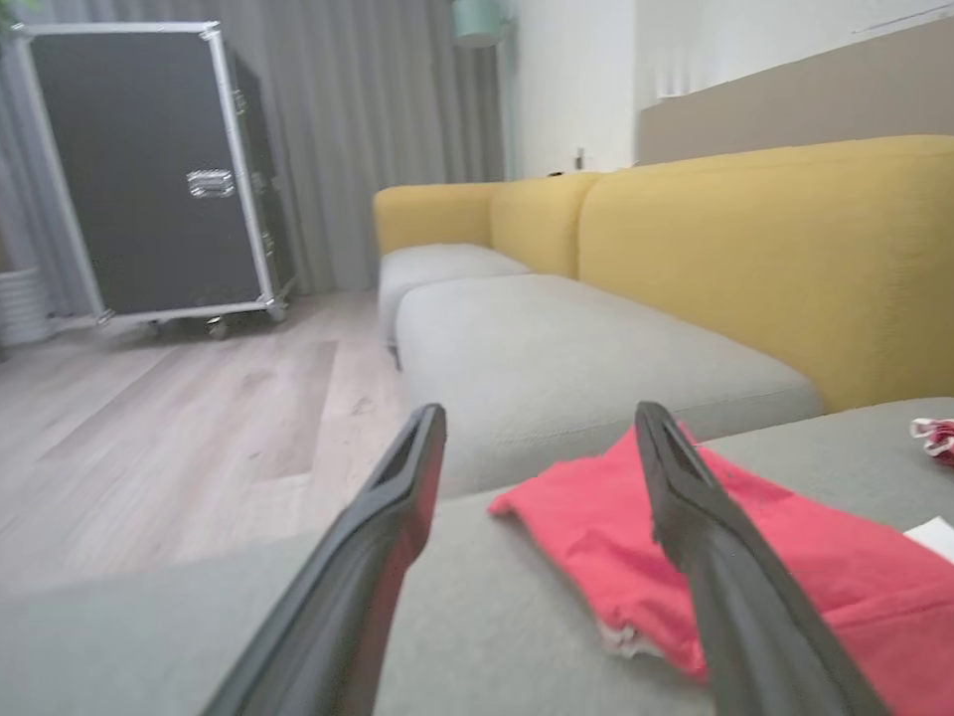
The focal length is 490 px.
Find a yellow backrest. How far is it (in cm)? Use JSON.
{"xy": [840, 252], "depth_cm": 71.3}
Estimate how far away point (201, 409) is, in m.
1.497
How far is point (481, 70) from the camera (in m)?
3.212
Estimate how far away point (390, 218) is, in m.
2.569
